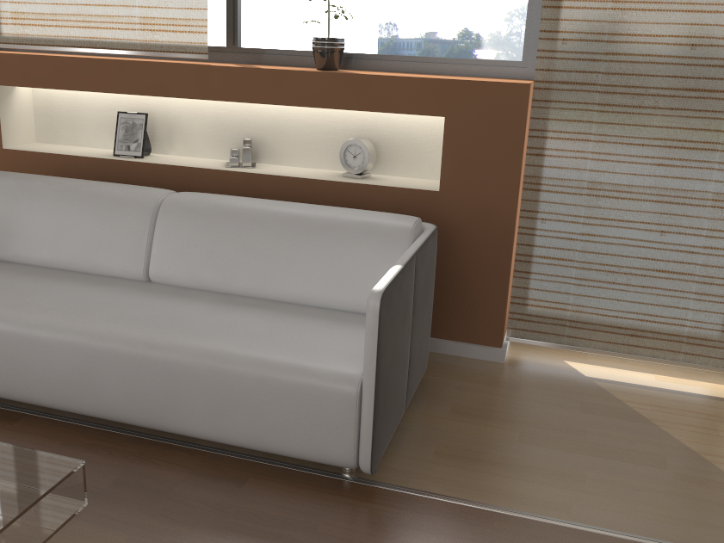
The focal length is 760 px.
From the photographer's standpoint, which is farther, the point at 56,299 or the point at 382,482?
the point at 56,299

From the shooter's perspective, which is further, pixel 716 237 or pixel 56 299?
pixel 716 237

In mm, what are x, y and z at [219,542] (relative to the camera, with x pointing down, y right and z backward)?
(748, -395, -2112)

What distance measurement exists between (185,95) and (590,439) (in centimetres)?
226

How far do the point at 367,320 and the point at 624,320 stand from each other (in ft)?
5.04

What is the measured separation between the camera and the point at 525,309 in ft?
11.1

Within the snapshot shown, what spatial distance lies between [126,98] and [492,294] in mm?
2075

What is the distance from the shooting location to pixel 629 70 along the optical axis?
9.85 feet

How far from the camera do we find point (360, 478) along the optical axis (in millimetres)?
2452

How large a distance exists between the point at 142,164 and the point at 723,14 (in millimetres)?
2559

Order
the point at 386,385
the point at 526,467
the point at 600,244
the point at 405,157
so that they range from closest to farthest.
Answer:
the point at 386,385 < the point at 526,467 < the point at 600,244 < the point at 405,157

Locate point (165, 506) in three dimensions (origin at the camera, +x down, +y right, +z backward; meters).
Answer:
(0.69, -0.58, -2.26)

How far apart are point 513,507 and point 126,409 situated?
1.29m

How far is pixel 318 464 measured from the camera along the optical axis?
252 centimetres

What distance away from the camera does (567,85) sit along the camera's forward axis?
3.08m

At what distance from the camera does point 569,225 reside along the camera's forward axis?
3.23 meters

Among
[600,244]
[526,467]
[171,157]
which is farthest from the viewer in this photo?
[171,157]

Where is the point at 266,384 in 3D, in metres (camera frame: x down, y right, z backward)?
(0.35, -0.30, -2.36)

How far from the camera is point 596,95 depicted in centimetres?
306

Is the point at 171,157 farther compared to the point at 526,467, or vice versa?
the point at 171,157

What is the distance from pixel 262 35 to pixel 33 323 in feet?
5.94

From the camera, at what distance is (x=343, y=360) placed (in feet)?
7.84

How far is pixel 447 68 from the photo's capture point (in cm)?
342
